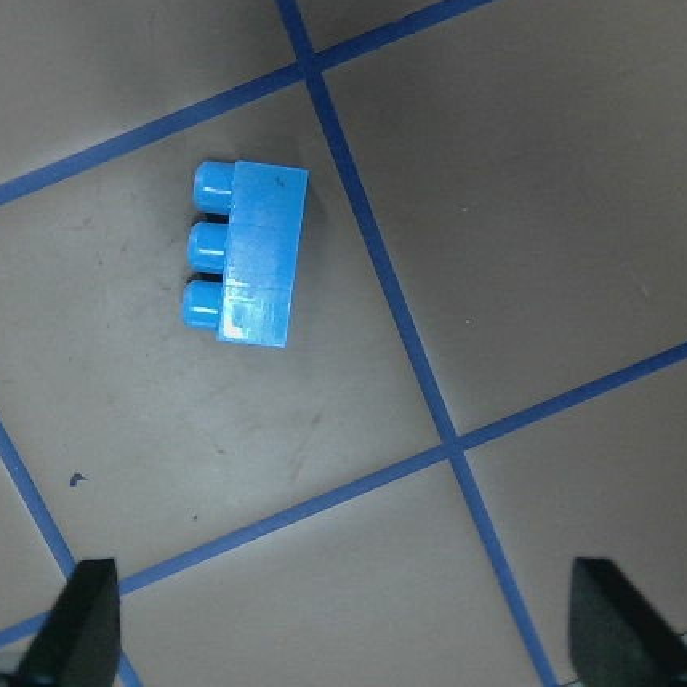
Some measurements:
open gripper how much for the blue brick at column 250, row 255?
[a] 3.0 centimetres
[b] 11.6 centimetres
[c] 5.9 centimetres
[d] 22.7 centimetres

c

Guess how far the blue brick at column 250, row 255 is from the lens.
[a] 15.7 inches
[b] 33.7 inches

a

